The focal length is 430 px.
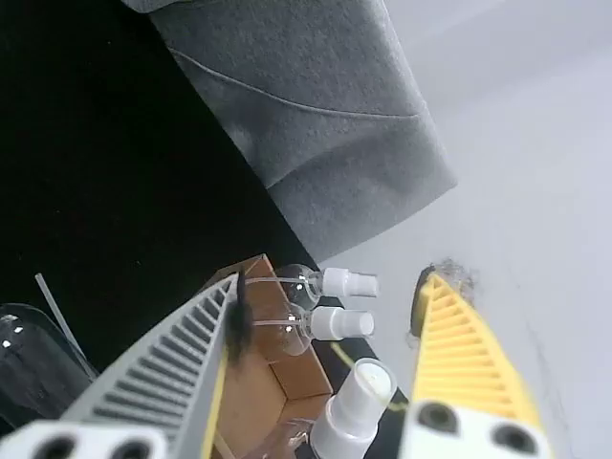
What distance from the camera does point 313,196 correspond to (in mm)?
529

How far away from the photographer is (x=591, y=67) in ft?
3.191

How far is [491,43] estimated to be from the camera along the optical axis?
3.668 feet

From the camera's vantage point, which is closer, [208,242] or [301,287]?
[301,287]

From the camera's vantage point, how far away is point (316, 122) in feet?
1.419

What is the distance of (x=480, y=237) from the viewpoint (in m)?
0.897

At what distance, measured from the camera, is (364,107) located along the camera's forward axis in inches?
15.94

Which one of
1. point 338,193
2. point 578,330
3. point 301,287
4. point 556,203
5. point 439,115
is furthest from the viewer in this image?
point 439,115

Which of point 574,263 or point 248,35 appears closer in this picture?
point 248,35

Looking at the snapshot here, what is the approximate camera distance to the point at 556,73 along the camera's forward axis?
1.007m

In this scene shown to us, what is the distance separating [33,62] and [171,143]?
12.3 cm

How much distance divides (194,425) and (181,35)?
1.317 ft

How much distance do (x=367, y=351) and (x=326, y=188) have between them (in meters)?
0.267

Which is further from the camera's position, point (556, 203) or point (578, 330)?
point (556, 203)

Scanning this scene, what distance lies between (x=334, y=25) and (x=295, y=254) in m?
0.275

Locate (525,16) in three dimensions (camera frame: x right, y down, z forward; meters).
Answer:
(0.581, -0.528, 1.110)

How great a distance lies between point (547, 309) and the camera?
781 mm

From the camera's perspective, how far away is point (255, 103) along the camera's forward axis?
0.436 m

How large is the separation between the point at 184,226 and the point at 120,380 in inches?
11.67

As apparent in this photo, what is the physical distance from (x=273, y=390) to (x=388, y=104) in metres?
0.284

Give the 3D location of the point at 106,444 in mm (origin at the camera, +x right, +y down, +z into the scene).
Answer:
(-30, 34, 68)

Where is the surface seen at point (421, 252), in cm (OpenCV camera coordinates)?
(26.6, 6.2, 93.5)

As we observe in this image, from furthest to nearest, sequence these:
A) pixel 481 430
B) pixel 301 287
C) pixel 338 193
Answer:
pixel 338 193
pixel 301 287
pixel 481 430
